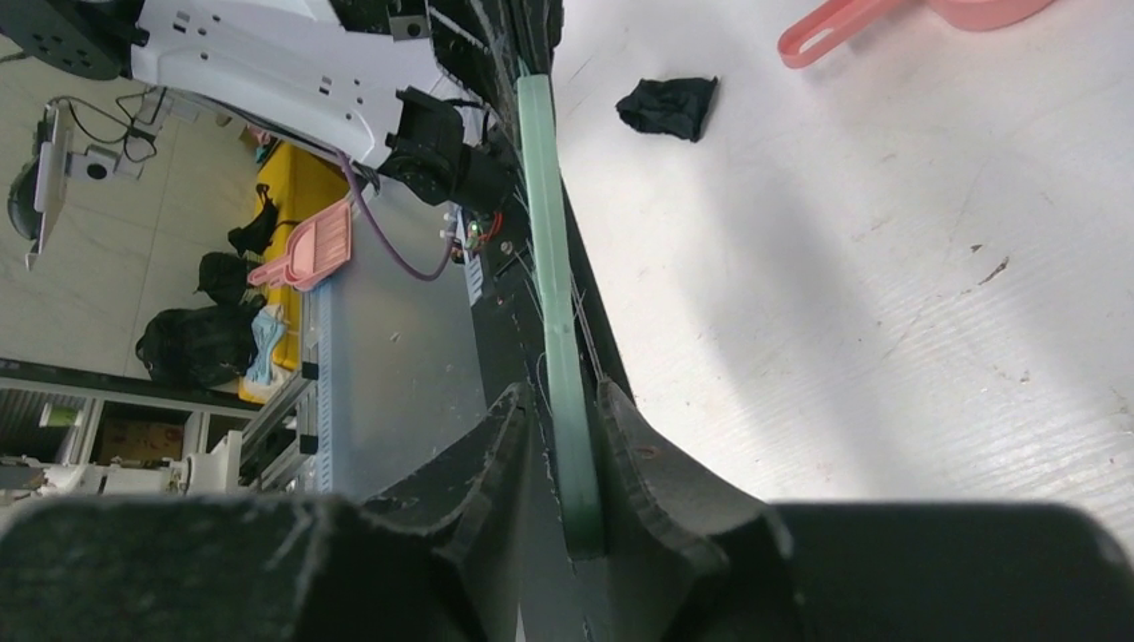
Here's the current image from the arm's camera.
Operator: Compute the real length of the black scrap. Give it in millimetres. No need to be exact.
Robot: 69 millimetres.
Operator: 100 millimetres: is the black scrap wider than that? (Y/N)
Robot: N.
Operator: distance from camera to the black scrap? Give it in millimetres. No need to be exact.
Robot: 471 millimetres.
